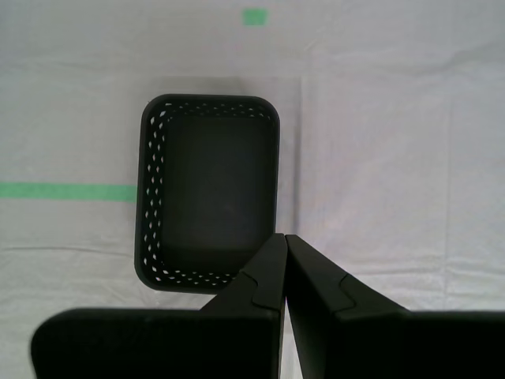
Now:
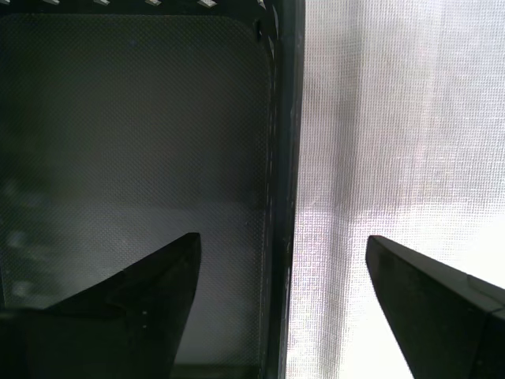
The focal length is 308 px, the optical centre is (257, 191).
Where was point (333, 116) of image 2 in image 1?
[293, 152]
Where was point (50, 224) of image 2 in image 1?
[187, 190]
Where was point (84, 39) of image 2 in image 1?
[208, 125]
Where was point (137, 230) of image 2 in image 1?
[221, 192]
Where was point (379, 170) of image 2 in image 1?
[309, 171]
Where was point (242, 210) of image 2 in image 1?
[261, 185]
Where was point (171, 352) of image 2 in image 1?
on the gripper
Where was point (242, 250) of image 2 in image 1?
[260, 200]
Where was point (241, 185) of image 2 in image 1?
[260, 176]
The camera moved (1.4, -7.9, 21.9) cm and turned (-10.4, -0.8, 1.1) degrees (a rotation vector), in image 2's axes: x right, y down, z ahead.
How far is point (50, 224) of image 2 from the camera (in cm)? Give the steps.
Match in image 1: (187, 190)
Lens distortion: small
With the camera's turn undone = (187, 190) rotated by (10.4, 0.8, -1.1) degrees = (190, 135)
Parallax in x = 190 - 50 = 140 px
Pixels from centre = 190 - 257 = -67 px
Depth = (focal length * move right - pixels from centre * move ahead) / parallax = (308 * 1.4 - (-67) * 21.9) / 140 = (431.2 - (-1467.3)) / 140 = 1898.5 / 140 = 13.6 cm
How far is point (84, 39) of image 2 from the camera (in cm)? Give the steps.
Match in image 1: (208, 125)
Lens distortion: small
With the camera's turn undone = (208, 125) rotated by (10.4, 0.8, -1.1) degrees = (208, 65)
Parallax in x = 208 - 84 = 124 px
Pixels from centre = 208 - 257 = -49 px
Depth = (focal length * move right - pixels from centre * move ahead) / parallax = (308 * 1.4 - (-49) * 21.9) / 124 = (431.2 - (-1073.1)) / 124 = 1504.3 / 124 = 12.1 cm
